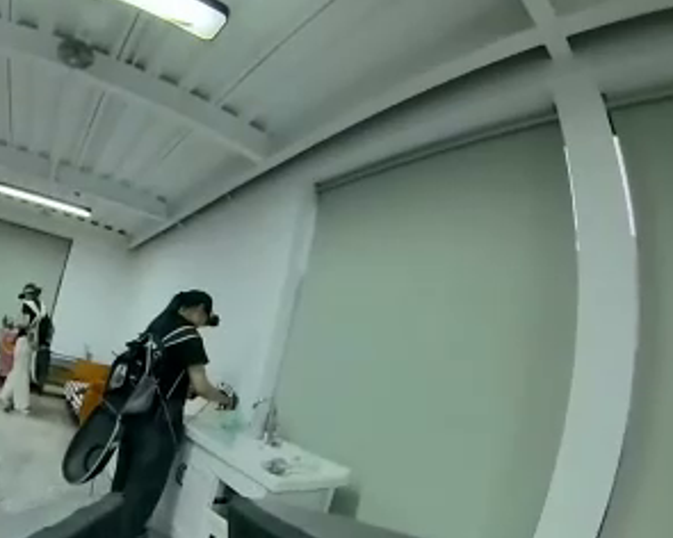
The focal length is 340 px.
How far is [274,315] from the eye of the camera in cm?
225.8

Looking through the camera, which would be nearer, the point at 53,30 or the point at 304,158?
the point at 53,30

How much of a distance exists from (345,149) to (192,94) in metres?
1.093

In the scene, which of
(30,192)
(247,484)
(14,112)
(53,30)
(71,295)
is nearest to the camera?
(247,484)

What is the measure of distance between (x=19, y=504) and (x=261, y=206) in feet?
9.154

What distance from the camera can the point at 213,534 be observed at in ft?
3.888

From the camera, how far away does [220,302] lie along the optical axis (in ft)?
9.021

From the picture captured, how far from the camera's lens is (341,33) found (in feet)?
5.784

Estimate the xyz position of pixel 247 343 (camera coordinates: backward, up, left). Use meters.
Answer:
(-2.326, -0.512, 0.594)

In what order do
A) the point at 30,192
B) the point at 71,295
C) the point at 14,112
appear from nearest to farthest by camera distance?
the point at 14,112
the point at 30,192
the point at 71,295

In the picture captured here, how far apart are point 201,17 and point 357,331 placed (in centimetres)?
173.0

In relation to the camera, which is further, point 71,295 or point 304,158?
point 71,295

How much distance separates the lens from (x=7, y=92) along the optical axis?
5.982 ft

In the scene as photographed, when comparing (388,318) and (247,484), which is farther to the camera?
(388,318)

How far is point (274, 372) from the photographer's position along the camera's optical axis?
7.248ft

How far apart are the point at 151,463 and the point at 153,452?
6.0 cm

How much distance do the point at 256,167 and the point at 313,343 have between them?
1.455 m

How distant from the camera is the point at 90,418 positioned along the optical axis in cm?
140.9

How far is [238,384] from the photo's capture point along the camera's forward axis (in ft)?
7.328

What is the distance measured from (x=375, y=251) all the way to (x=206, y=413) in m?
1.459

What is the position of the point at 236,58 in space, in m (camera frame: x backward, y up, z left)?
(-1.923, 1.284, 0.498)

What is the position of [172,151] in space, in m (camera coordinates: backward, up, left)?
(-2.852, 1.117, 1.389)

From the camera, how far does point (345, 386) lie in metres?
1.906
